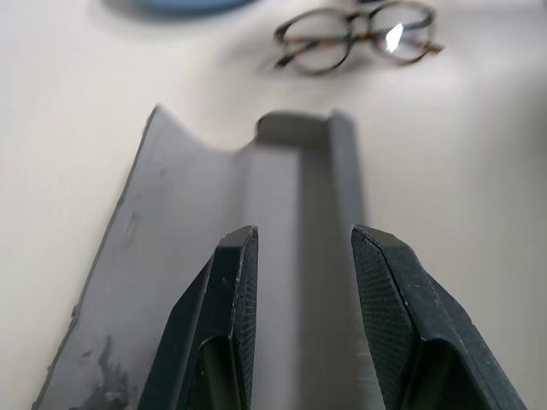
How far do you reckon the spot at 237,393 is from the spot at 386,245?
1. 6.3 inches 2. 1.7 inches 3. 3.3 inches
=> 2
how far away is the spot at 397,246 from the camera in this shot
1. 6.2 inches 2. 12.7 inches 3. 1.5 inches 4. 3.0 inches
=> 4
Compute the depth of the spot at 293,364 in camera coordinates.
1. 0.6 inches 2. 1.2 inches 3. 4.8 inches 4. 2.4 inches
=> 3
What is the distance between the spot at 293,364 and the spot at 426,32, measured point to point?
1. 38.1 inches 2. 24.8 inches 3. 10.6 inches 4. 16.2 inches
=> 3
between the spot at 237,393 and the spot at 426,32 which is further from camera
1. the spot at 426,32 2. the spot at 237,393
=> 1
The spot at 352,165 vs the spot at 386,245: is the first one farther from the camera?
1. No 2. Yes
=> 2
